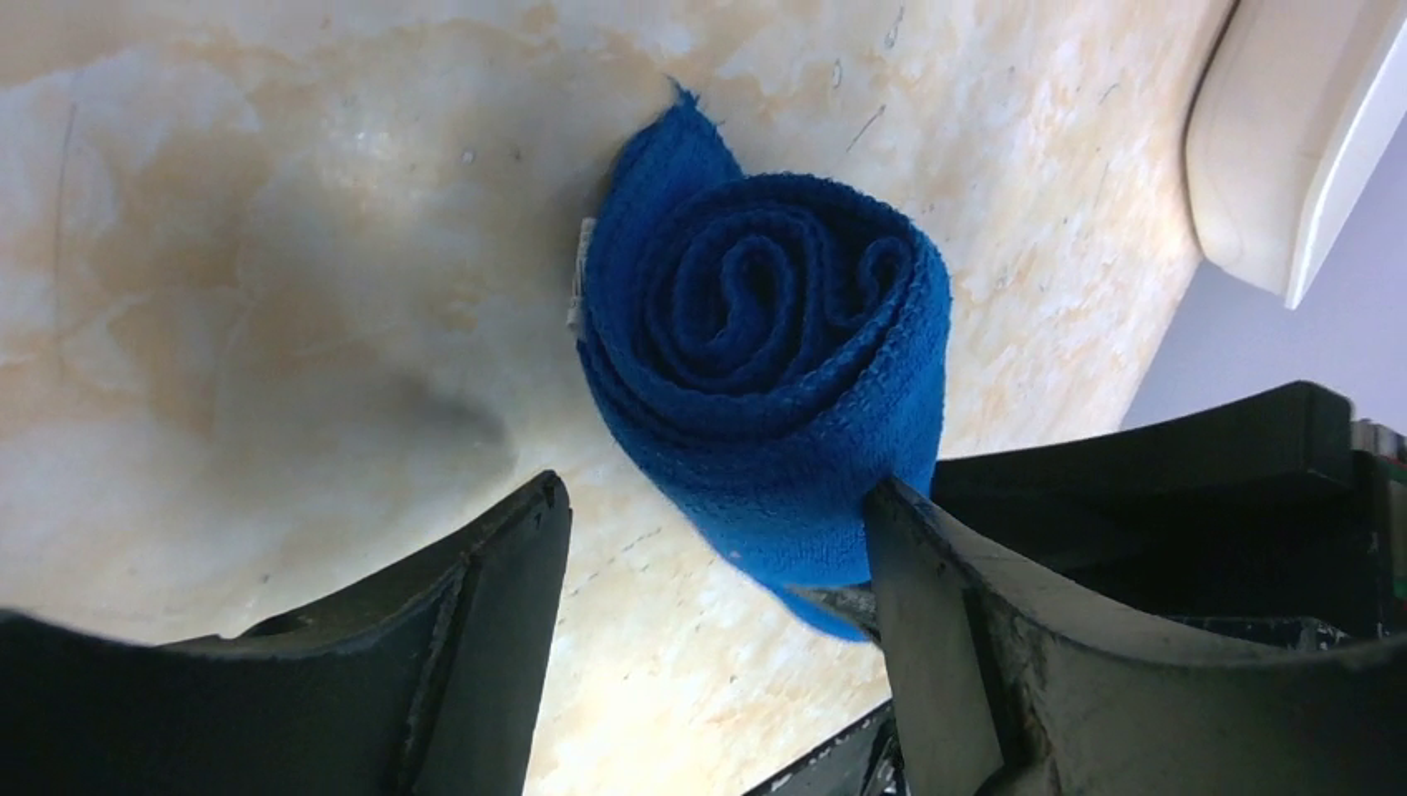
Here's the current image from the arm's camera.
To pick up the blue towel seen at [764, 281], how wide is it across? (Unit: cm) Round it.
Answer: 8 cm
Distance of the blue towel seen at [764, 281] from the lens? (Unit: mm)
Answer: 140 mm
